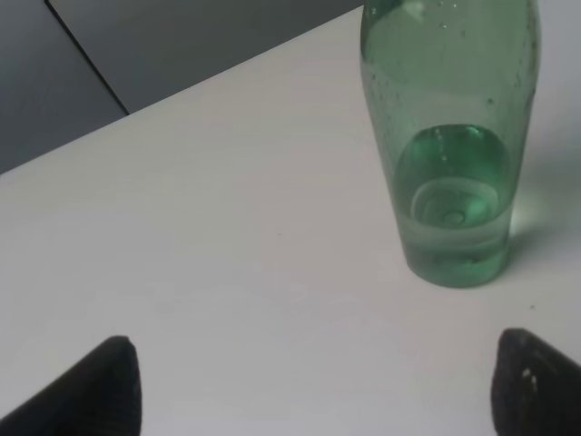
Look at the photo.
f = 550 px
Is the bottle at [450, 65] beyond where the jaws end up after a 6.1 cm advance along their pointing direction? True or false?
True
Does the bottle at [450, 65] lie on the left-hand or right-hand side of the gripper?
Right, that's it.
